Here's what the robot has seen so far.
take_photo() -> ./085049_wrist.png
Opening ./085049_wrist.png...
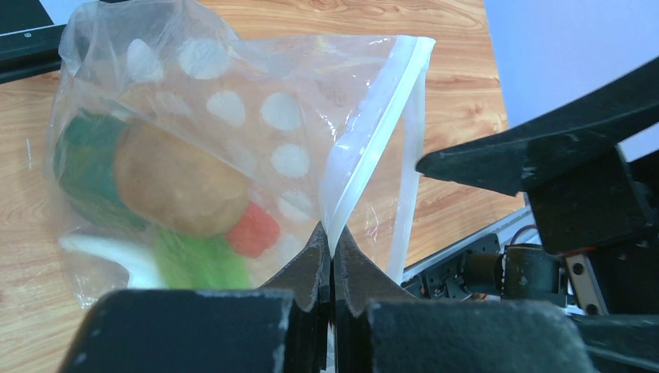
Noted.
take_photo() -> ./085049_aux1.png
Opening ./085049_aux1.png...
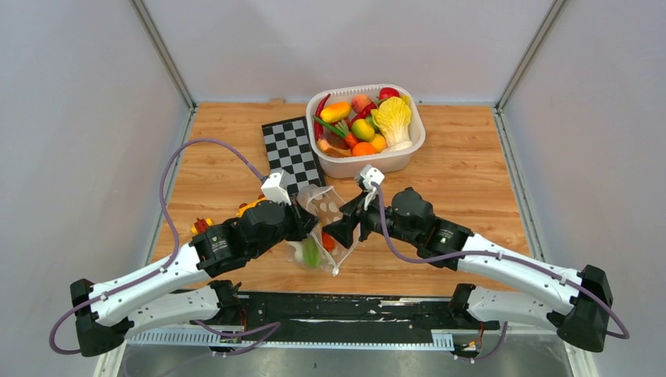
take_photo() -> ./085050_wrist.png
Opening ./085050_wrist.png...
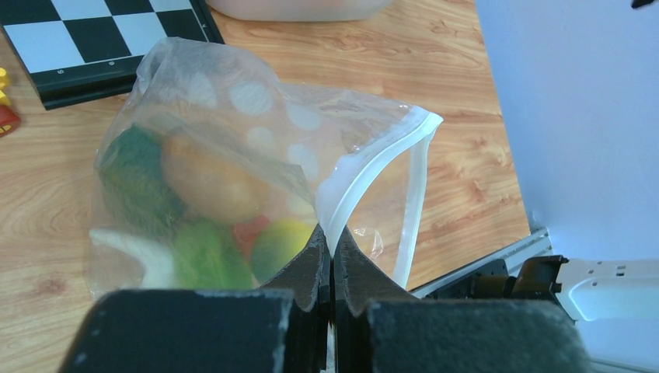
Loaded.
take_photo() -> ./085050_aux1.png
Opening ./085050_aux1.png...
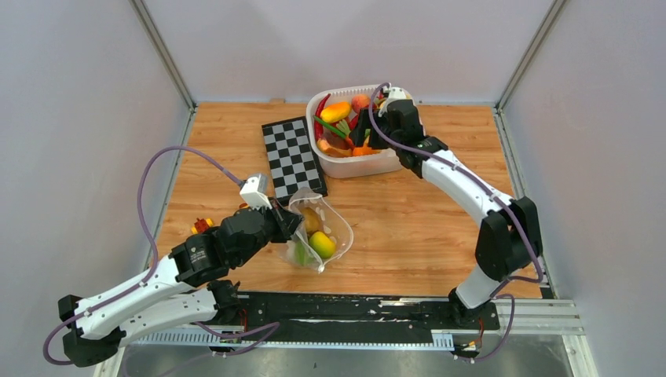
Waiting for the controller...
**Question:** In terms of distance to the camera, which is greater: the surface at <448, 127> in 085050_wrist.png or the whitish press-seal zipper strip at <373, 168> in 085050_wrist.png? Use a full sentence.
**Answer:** Measured from the camera, the farther of the surface at <448, 127> in 085050_wrist.png and the whitish press-seal zipper strip at <373, 168> in 085050_wrist.png is the surface at <448, 127> in 085050_wrist.png.

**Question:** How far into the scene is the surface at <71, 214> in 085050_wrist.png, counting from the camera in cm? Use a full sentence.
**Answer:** The surface at <71, 214> in 085050_wrist.png is at a depth of 27.0 cm.

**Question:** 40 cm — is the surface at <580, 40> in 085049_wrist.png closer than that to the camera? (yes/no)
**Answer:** no

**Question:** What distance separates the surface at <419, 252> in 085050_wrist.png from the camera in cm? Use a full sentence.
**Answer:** From the lens, the surface at <419, 252> in 085050_wrist.png is about 49.3 cm away.

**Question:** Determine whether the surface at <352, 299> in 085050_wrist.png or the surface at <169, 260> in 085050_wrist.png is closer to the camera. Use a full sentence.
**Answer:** In the depth comparison of the surface at <352, 299> in 085050_wrist.png and the surface at <169, 260> in 085050_wrist.png, the closer one is the surface at <352, 299> in 085050_wrist.png.

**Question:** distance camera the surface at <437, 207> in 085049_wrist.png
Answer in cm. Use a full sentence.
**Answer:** The camera sees the surface at <437, 207> in 085049_wrist.png at a depth of 51.1 cm.

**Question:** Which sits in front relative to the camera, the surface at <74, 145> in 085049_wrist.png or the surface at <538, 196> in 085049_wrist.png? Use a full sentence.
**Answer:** Comparing the surface at <74, 145> in 085049_wrist.png and the surface at <538, 196> in 085049_wrist.png, the smaller distance from the camera belongs to the surface at <538, 196> in 085049_wrist.png.

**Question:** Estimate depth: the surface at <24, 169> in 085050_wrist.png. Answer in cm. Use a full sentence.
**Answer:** The z-distance from the camera to the surface at <24, 169> in 085050_wrist.png is 25.8 cm.

